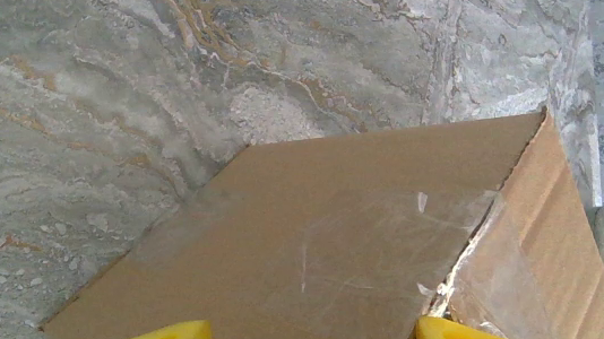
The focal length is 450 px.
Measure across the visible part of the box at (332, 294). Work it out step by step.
Real size ≈ 20.9 cm
Endpoints: (44, 328), (600, 263)
Size in pixels = √((600 − 44)² + (328 − 263)²) = 560 px
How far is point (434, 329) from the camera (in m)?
0.080
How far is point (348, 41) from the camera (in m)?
0.299
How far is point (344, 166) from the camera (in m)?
0.158
